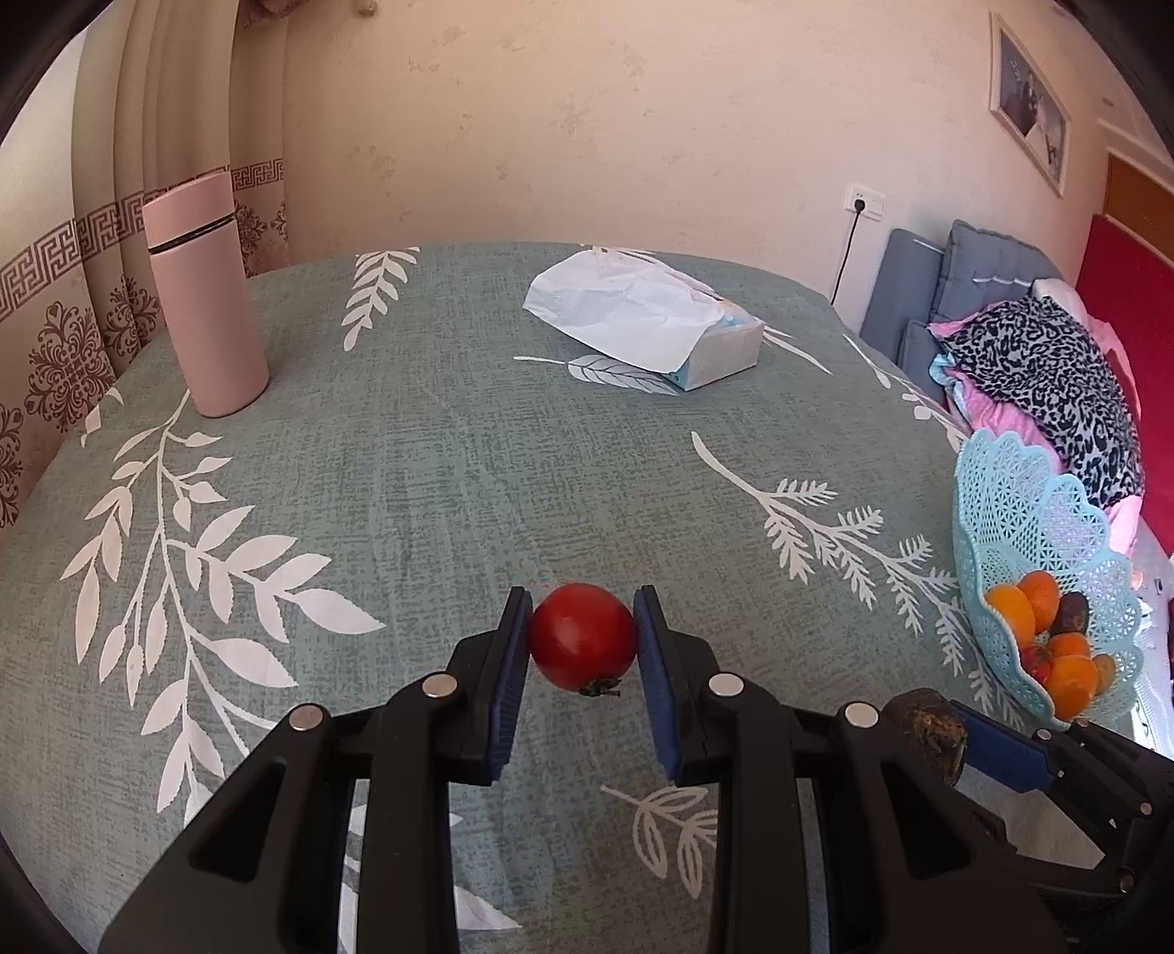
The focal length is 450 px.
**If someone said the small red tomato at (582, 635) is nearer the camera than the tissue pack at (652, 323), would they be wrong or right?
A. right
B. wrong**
A.

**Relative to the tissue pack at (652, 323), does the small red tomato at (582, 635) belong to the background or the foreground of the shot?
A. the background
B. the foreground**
B.

